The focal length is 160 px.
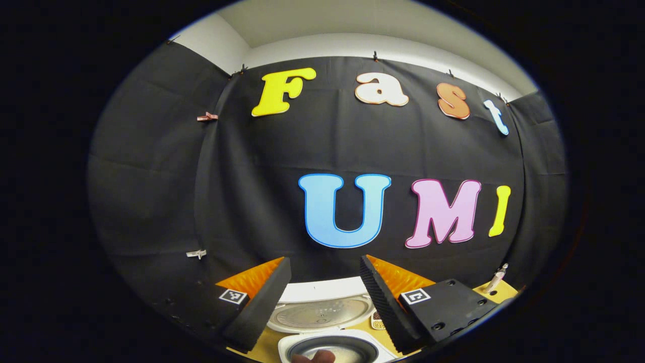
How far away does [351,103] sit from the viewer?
0.563m

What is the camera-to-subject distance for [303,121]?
579mm

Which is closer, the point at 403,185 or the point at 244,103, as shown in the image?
the point at 403,185

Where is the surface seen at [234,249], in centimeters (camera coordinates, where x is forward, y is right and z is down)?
(57.3, -39.1, 31.9)

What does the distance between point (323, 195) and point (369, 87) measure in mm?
556

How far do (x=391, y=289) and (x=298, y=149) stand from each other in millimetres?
563

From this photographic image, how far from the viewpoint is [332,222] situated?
0.544 meters

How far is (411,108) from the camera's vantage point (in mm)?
529

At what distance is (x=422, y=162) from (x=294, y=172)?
475mm

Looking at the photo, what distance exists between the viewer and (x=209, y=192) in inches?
22.92

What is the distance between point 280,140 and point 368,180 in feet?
1.201

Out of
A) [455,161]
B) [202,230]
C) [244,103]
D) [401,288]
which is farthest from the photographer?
[244,103]

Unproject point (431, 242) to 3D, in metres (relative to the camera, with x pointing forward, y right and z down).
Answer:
(0.485, 0.415, 0.249)

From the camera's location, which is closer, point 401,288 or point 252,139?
point 401,288

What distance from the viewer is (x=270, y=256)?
56.1cm

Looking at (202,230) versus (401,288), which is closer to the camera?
(401,288)

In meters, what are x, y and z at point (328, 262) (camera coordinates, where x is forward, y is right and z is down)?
(0.533, 0.017, 0.323)

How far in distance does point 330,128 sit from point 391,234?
489mm

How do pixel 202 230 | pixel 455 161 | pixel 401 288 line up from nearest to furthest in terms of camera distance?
pixel 401 288
pixel 455 161
pixel 202 230

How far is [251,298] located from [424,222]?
1.962 ft

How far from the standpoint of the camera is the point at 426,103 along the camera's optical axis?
1.685 feet

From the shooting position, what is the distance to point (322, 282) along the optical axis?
206 mm

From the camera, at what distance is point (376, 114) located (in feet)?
1.801
